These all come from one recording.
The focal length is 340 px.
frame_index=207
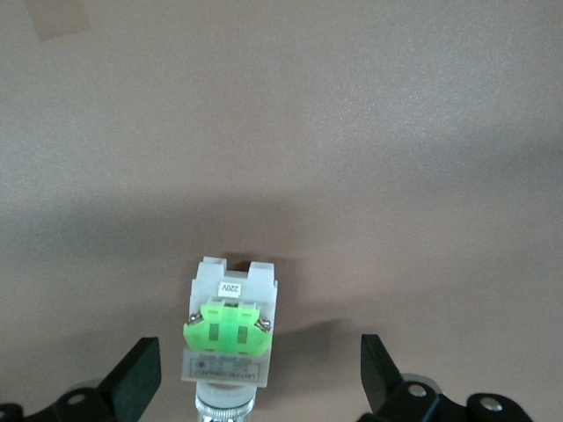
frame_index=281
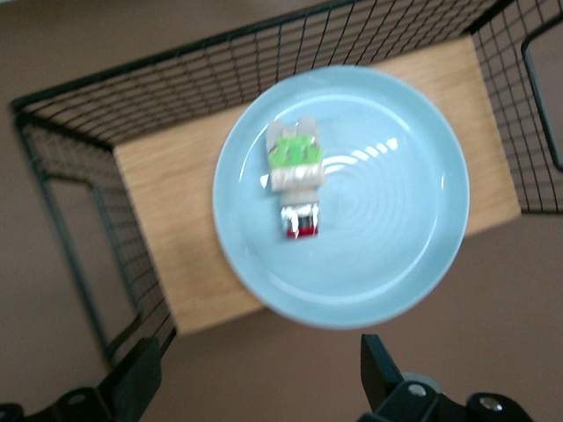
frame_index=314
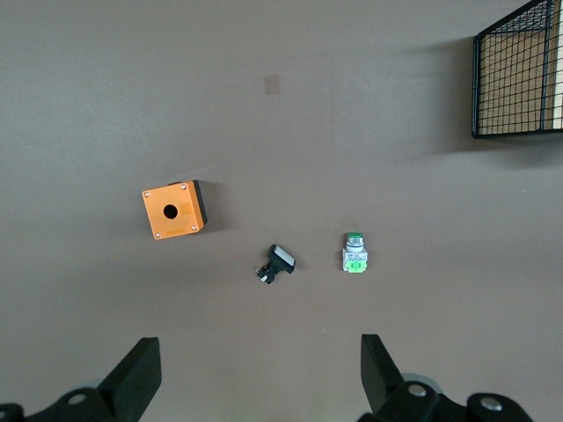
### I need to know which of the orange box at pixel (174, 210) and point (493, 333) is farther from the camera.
point (493, 333)

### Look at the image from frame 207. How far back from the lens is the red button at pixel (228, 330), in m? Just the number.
0.141

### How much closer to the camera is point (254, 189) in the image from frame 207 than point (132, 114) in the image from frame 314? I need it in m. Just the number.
0.389

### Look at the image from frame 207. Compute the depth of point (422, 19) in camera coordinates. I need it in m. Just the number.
0.148

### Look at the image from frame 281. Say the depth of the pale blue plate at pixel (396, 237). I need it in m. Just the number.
0.263

